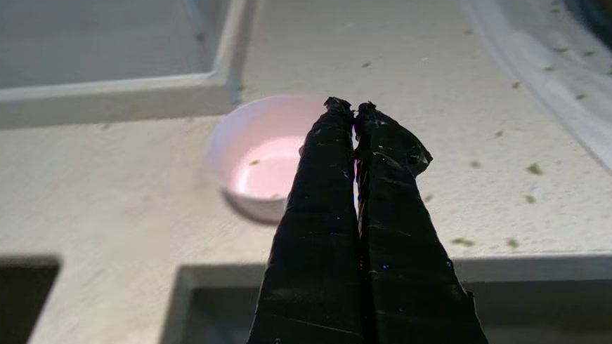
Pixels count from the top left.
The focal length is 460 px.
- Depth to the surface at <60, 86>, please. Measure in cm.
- 48.4 centimetres.
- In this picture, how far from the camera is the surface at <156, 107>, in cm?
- 48.0 centimetres.
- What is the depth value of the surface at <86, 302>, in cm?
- 35.8 centimetres.
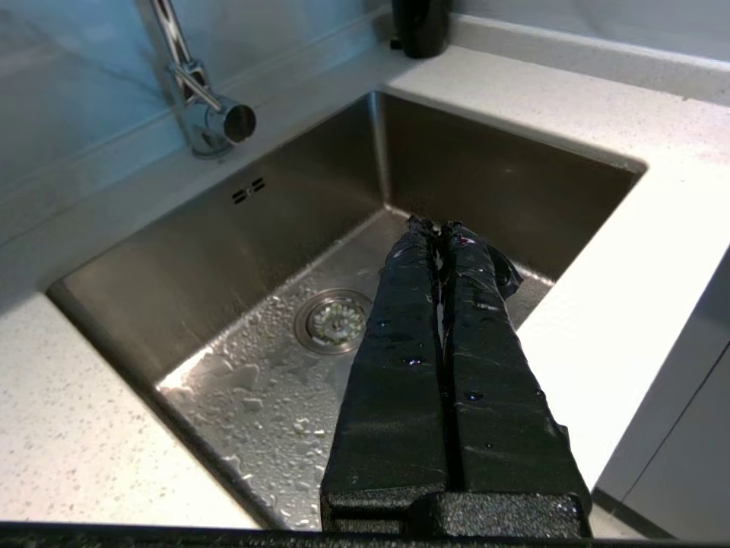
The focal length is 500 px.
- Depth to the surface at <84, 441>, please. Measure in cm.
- 36.8 centimetres.
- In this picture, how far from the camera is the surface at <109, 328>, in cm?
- 58.4 centimetres.
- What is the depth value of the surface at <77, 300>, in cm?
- 54.4 centimetres.
